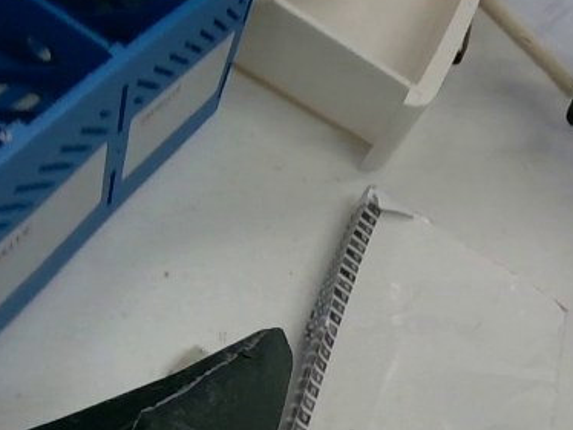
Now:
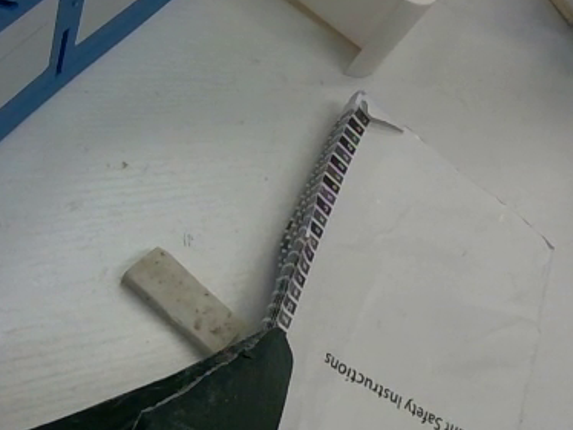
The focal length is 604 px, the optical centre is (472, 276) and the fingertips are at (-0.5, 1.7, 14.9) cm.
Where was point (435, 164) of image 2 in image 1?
[445, 244]
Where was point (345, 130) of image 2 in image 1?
[359, 223]
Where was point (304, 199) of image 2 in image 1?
[324, 290]
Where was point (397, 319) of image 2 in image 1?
[416, 392]
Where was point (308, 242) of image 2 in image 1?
[328, 330]
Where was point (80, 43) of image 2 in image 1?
[125, 178]
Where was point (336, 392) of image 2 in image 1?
out of view
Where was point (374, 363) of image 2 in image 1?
out of view
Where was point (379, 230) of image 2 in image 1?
[394, 311]
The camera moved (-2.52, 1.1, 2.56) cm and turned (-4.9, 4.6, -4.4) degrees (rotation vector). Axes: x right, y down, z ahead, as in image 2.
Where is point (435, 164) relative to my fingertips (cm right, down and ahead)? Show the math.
In image 1: (445, 244)
Lens distortion: small
With the camera's turn undone = (445, 244) rotated by (4.9, -4.6, 4.4) degrees = (400, 188)
Disparity in x = 400 - 435 = -35 px
Pixels from centre = 400 - 472 = -72 px
Depth = (focal length * move right - pixels from centre * move ahead) / disparity = (604 * (-2.52) - (-72) * 2.56) / (-35) = (-1522.08 - (-184.32)) / (-35) = -1337.76 / (-35) = 38.2 cm
Right of the camera = (x - centre x) * depth / focal length = (435 - 472) * 38.2 / 604 = -2.3 cm
Down from the camera = (y - centre y) * depth / focal length = (164 - 276) * 38.2 / 604 = -7.1 cm
From the fingertips = (right, down, depth) - fingertips = (-2.3, -7.1, 38.2) - (-0.5, 1.7, 14.9) = (-1.8, -8.8, 23.3) cm
Would closing now pinch that exact spot? no
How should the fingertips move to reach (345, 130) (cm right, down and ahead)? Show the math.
In image 1: (359, 223)
Lens distortion: small
With the camera's turn undone = (359, 223) rotated by (4.9, -4.6, 4.4) degrees = (313, 158)
Disparity in x = 313 - 345 = -32 px
Pixels from centre = 313 - 472 = -159 px
Depth = (focal length * move right - pixels from centre * move ahead) / disparity = (604 * (-2.52) - (-159) * 2.56) / (-32) = (-1522.08 - (-407.04)) / (-32) = -1115.04 / (-32) = 34.8 cm
Right of the camera = (x - centre x) * depth / focal length = (345 - 472) * 34.8 / 604 = -7.3 cm
Down from the camera = (y - centre y) * depth / focal length = (130 - 276) * 34.8 / 604 = -8.4 cm
From the fingertips = (right, down, depth) - fingertips = (-7.3, -8.4, 34.8) - (-0.5, 1.7, 14.9) = (-6.8, -10.1, 19.9) cm
Would closing now pinch that exact spot? no
